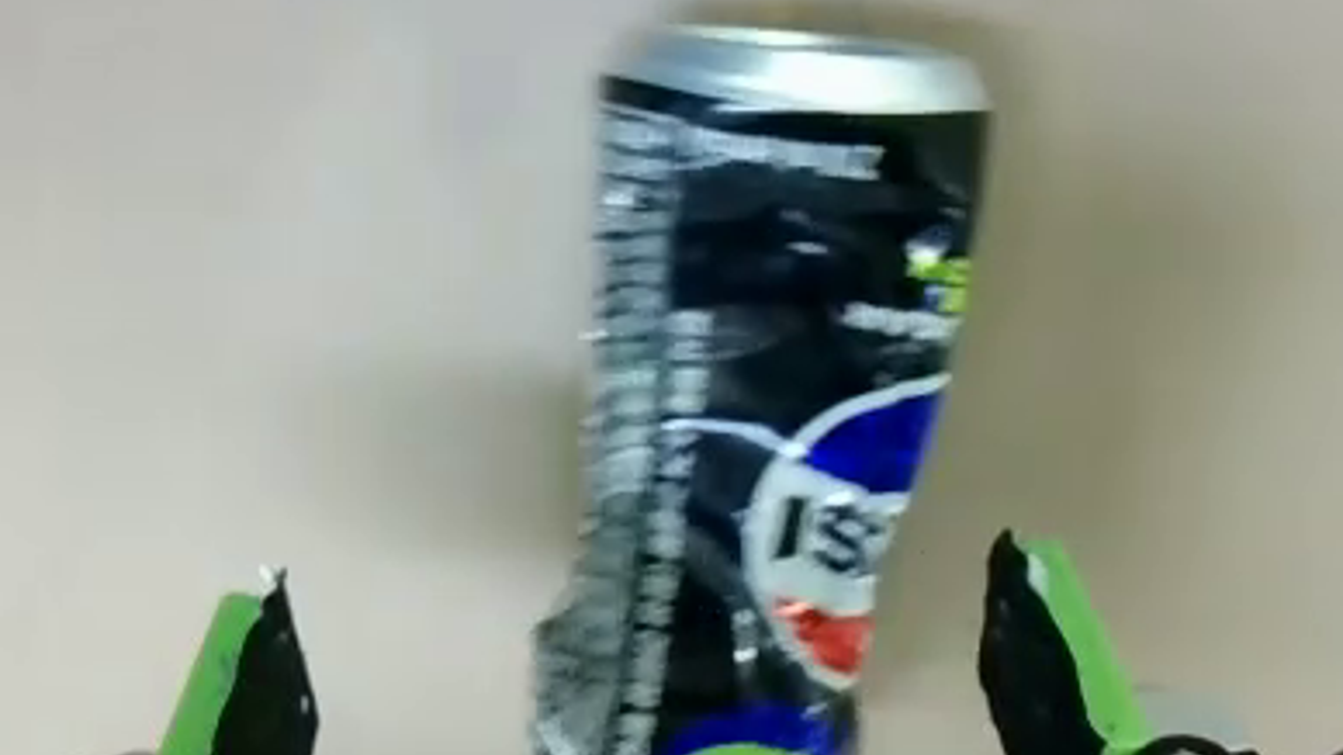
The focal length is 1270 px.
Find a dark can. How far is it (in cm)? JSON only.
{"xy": [787, 174], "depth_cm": 14.7}
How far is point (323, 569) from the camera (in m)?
0.226
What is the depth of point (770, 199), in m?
0.148
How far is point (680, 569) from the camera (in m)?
0.164
